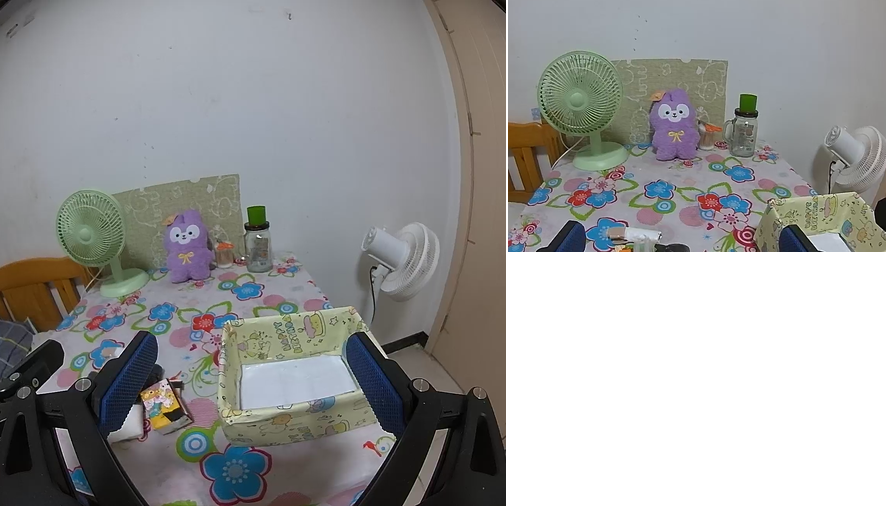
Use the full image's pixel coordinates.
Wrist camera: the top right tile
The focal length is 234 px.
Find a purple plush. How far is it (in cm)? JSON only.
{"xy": [674, 129], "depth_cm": 66.6}
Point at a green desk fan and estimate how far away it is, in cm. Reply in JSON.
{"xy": [582, 109], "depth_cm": 50.3}
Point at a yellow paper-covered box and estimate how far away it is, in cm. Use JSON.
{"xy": [827, 217], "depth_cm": 35.1}
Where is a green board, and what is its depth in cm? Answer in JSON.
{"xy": [634, 87], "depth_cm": 72.3}
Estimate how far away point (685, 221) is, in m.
0.442
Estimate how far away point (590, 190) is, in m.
0.528
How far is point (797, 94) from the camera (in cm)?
79.0
